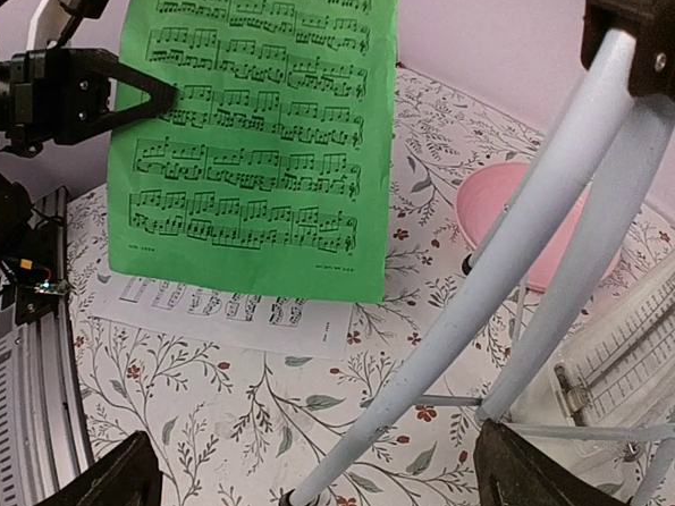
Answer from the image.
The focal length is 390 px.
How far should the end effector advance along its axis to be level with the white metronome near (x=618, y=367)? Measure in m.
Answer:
about 0.061 m
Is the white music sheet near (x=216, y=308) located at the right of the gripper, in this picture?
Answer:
no
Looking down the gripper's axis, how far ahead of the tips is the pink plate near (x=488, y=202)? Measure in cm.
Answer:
about 34.2 cm
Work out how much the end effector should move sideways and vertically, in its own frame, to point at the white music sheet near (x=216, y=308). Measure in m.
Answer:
left by 0.098 m, down by 0.121 m
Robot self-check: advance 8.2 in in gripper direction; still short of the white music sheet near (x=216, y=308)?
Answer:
yes
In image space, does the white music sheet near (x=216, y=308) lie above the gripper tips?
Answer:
yes
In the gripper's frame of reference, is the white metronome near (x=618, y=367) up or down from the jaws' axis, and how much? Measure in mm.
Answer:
down by 40 mm
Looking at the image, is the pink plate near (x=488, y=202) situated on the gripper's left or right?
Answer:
right
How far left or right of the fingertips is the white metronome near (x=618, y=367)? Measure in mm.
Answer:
right by 172 mm
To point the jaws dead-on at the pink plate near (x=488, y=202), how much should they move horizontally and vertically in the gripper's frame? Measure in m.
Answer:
right by 0.204 m, down by 0.033 m
